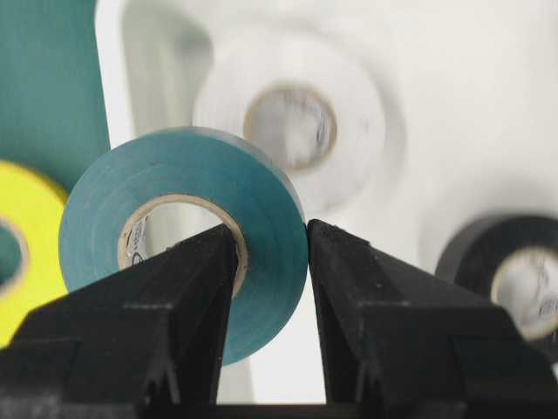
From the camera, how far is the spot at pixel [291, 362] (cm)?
about 24.5 cm

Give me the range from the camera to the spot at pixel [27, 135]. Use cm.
about 22.9 cm

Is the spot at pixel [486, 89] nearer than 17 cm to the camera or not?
no

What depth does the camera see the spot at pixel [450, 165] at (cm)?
about 24.8 cm

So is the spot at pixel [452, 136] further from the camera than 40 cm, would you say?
no

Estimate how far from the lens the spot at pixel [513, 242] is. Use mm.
about 233 mm

